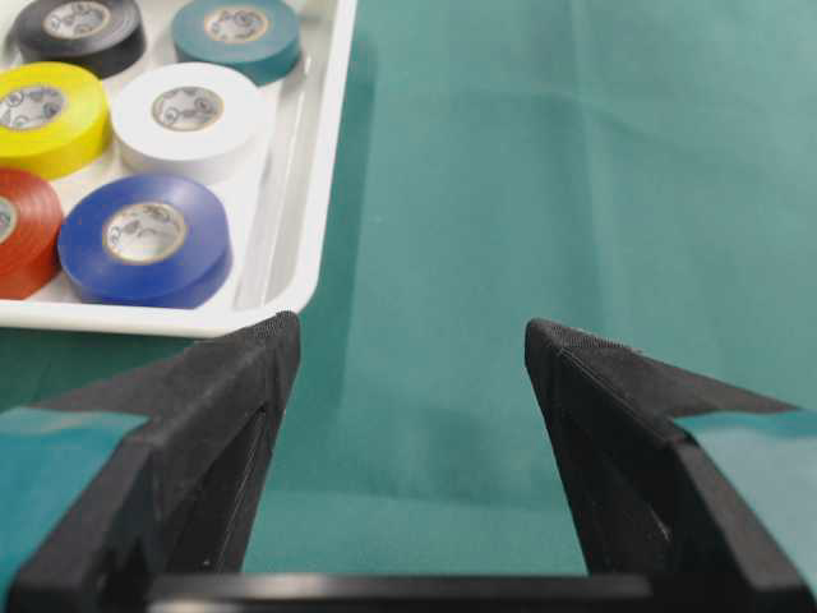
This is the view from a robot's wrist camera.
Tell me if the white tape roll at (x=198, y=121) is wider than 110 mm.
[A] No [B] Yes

A

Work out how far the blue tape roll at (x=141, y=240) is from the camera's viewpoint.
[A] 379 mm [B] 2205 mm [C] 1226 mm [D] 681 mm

A

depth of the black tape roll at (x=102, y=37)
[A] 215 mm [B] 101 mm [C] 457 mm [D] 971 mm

C

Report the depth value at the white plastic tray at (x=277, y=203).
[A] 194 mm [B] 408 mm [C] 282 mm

B

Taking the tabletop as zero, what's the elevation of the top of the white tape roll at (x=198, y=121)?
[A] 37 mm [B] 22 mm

B

